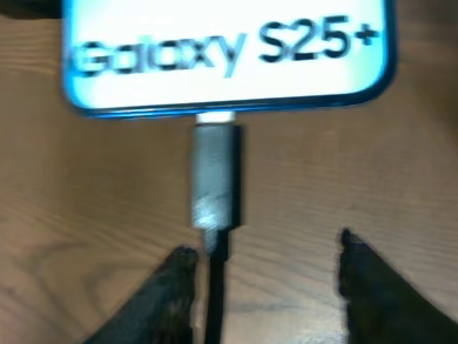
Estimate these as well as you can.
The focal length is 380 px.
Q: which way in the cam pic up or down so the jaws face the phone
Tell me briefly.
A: In the wrist camera frame, the gripper points at the phone by going up.
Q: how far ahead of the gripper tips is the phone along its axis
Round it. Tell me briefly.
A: To be level with the phone, the gripper must still advance 1 centimeter.
